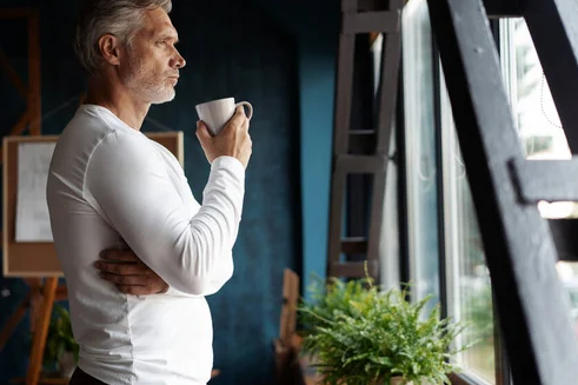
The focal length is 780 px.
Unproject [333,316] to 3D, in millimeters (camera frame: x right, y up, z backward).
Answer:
(189, -521, -3311)

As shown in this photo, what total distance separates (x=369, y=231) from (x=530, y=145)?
1.65 metres

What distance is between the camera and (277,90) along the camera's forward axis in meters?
5.27

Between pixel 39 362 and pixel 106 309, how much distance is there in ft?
9.56

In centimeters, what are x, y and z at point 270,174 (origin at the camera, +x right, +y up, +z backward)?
(-13, 12, -525)

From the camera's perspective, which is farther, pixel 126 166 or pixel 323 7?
pixel 323 7

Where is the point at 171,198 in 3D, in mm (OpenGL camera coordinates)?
(-169, -8, -1130)

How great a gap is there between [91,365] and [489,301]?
5.40 ft

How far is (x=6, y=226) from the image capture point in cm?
386

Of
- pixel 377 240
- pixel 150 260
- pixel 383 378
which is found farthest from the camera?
pixel 377 240

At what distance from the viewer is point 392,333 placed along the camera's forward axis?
94.0 inches

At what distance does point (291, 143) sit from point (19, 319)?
206cm

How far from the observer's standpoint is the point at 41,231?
386 cm

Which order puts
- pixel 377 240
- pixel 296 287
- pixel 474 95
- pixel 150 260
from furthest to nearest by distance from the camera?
1. pixel 296 287
2. pixel 377 240
3. pixel 150 260
4. pixel 474 95

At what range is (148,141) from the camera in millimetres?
1212

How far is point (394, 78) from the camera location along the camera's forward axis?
3314 millimetres

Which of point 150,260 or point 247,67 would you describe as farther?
point 247,67

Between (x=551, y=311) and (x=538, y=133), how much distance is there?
5.00 feet

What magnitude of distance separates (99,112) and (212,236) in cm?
28

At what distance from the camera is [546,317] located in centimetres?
62

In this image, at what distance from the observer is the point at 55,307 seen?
14.8 ft

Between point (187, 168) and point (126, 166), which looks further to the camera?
point (187, 168)

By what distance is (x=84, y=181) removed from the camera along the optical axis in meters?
1.17
